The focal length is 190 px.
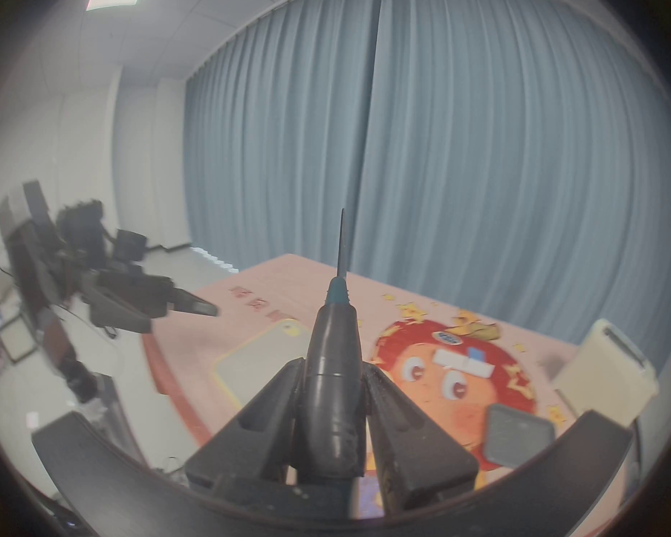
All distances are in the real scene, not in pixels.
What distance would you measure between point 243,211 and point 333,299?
6.087ft

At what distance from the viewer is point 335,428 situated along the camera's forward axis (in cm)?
5.3

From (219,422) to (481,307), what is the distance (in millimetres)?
1188

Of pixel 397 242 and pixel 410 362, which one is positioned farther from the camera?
pixel 397 242

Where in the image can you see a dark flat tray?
(517, 434)

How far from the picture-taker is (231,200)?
1.66 m

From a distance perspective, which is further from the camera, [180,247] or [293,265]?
[180,247]

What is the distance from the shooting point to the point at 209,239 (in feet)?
7.26

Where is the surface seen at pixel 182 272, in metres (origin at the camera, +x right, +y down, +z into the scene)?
(-1.967, 0.054, 1.997)

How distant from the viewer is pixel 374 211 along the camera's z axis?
1000mm

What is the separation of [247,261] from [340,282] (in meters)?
1.99

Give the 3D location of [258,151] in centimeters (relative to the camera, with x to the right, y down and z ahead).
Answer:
(-62.2, -94.3, 128.4)

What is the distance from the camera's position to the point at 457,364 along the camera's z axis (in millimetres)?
298

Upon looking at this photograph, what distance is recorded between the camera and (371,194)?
96.8 centimetres

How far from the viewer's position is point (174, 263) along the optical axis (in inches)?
86.48

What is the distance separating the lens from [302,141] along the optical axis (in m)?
1.08

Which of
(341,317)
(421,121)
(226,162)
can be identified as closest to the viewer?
(341,317)

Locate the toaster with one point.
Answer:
(605, 372)

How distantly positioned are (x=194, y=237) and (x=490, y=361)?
11.360 feet
